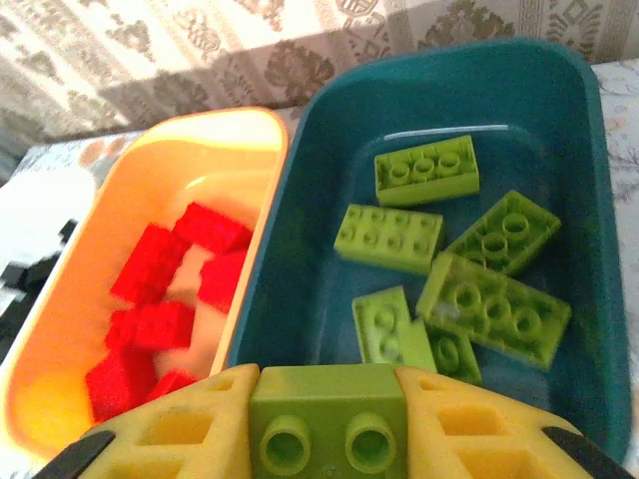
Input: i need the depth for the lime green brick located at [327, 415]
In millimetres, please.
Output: About 73 millimetres.
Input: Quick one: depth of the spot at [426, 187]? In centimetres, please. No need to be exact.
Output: About 25 centimetres.
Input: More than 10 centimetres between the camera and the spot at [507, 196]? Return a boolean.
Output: True
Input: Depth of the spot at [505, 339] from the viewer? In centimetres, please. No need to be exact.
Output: About 19 centimetres.
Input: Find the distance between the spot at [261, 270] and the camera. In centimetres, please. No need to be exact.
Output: About 21 centimetres.
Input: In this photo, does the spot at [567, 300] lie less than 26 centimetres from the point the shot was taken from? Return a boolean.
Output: True
